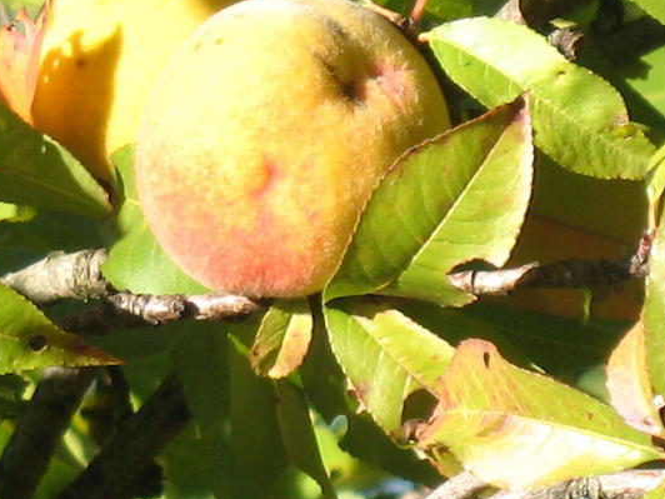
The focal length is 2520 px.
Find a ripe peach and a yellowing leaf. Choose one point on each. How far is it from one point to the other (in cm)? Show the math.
Ripe peach: at (276, 138), depth ≈ 51.2 cm
Yellowing leaf: at (526, 423), depth ≈ 47.9 cm
Difference across the image ≈ 7.1 cm
Depth difference = 51.2 − 47.9 = 3.3 cm
Straight-line distance = √(difference across the image² + depth difference²) = √(7.1² + 3.3²) = 7.8 cm
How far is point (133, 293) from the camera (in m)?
0.55
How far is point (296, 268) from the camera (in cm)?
51.8
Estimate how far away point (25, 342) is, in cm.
51.6
